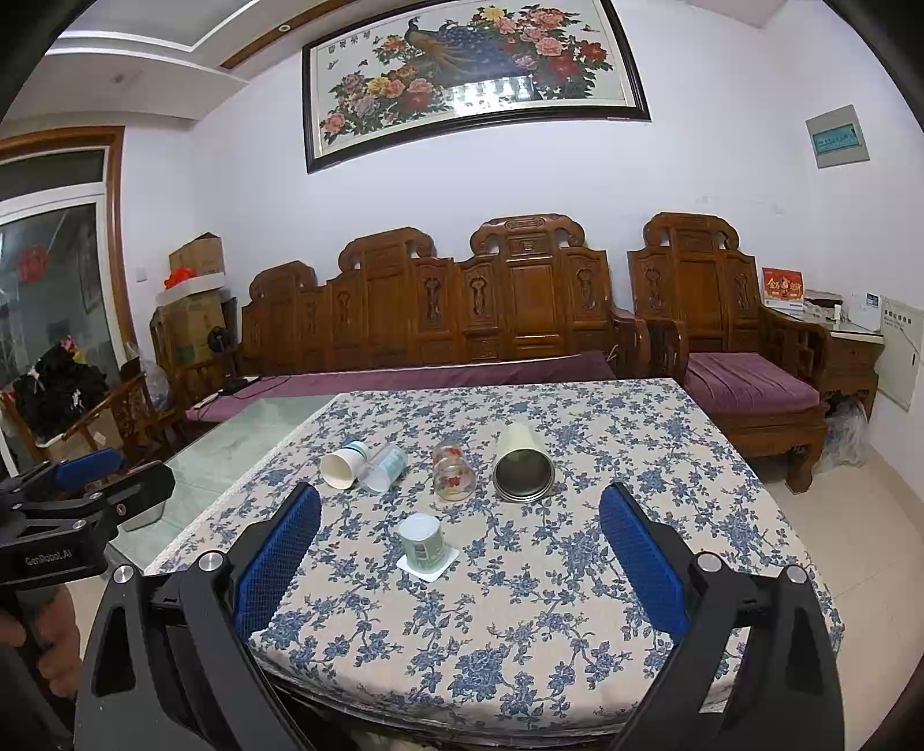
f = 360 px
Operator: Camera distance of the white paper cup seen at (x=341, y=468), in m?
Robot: 0.582 meters
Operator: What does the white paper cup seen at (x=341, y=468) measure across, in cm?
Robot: 6.0 centimeters
